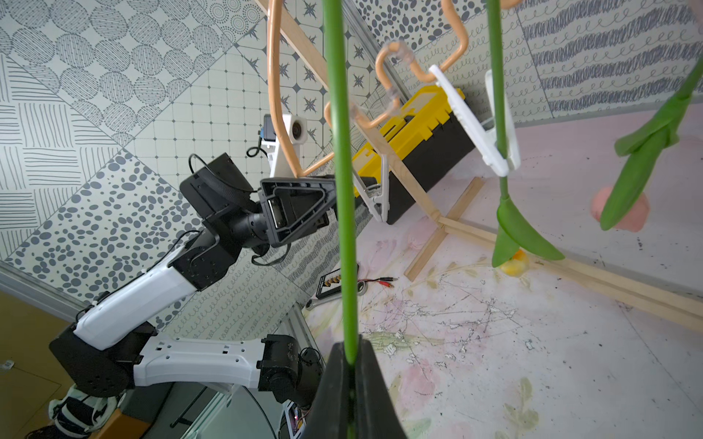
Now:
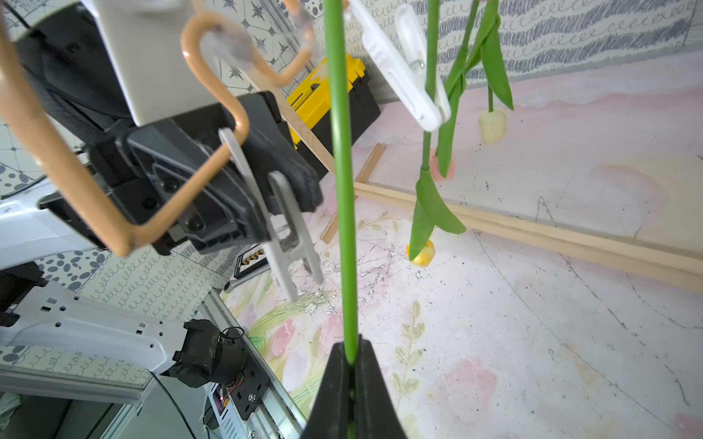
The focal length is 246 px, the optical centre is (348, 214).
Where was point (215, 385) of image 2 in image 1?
[291, 403]
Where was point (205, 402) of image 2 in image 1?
[282, 417]
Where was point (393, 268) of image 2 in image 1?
[492, 327]
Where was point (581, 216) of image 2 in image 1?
out of view
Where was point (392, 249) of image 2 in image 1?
[492, 303]
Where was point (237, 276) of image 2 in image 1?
[319, 296]
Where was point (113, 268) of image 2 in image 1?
hidden
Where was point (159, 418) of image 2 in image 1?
[243, 416]
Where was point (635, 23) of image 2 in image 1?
out of view
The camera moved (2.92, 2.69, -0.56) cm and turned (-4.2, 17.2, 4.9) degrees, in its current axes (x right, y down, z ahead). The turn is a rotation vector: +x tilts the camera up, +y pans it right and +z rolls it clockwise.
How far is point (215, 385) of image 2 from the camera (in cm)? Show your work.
In image 1: (291, 403)
Lens distortion: small, but non-square pixels can throw off triangulation
Depth ≈ 52.2 cm
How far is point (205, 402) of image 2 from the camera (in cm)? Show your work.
In image 1: (282, 417)
Lens distortion: small, but non-square pixels can throw off triangulation
Depth ≈ 51.1 cm
